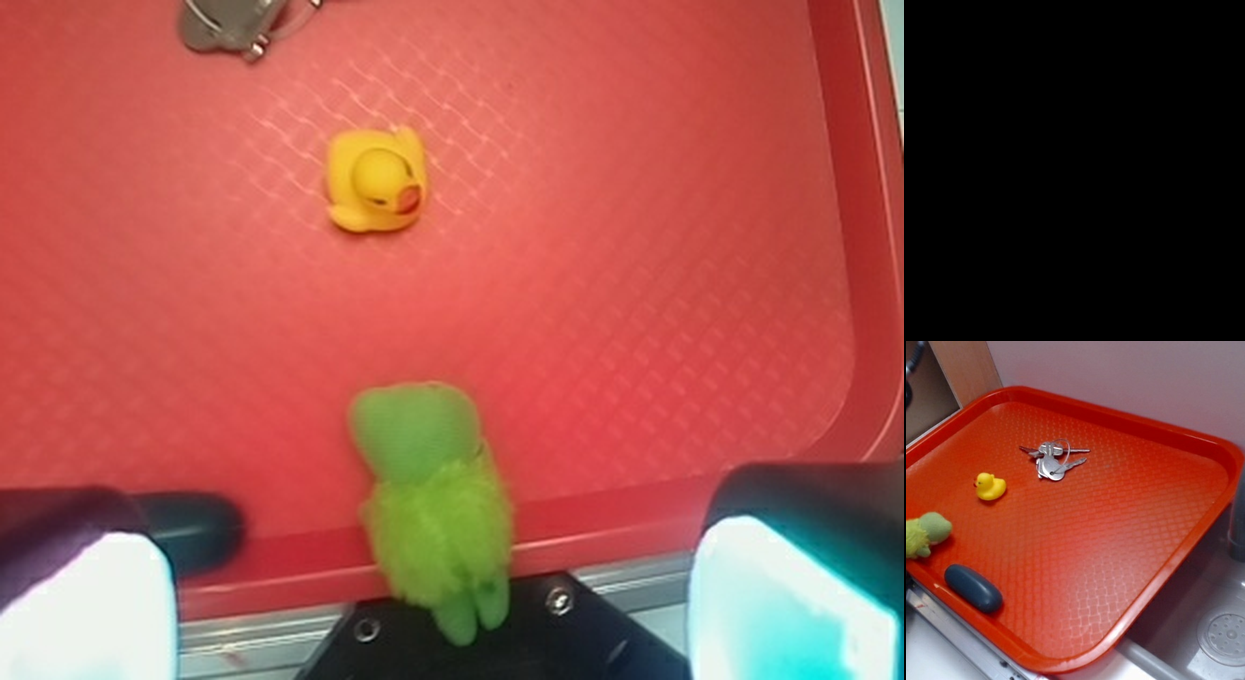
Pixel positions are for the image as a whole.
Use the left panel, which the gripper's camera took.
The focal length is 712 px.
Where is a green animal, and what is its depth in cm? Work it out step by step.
Pixel: (432, 504)
Endpoints: (405, 386), (469, 642)
Size in the image = √((469 - 405)² + (642 - 386)²) = 264 px
Real size ≈ 7.5 cm
Distance = focal length × real size / size in the image = 712 × 7.5 / 264 = 20.2 cm
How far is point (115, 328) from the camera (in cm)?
22.2
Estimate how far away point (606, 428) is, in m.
0.233
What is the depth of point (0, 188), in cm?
22.1
